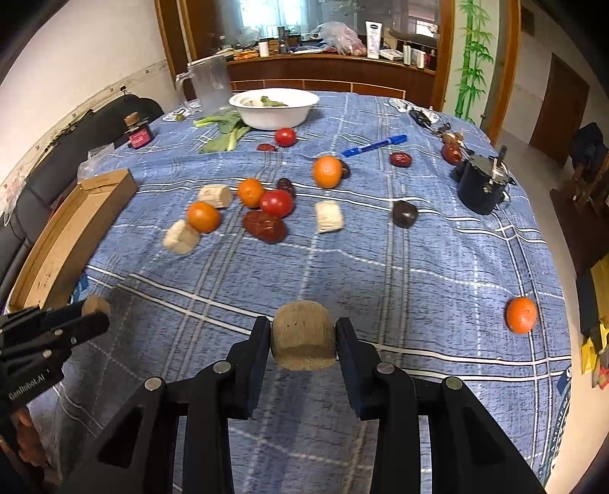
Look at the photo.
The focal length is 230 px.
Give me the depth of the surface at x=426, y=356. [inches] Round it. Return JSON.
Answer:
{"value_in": 6}
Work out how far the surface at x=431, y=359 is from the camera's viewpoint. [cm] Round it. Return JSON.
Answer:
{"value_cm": 14}
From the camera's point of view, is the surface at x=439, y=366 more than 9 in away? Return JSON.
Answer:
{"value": false}
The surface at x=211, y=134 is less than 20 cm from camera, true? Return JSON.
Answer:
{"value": false}
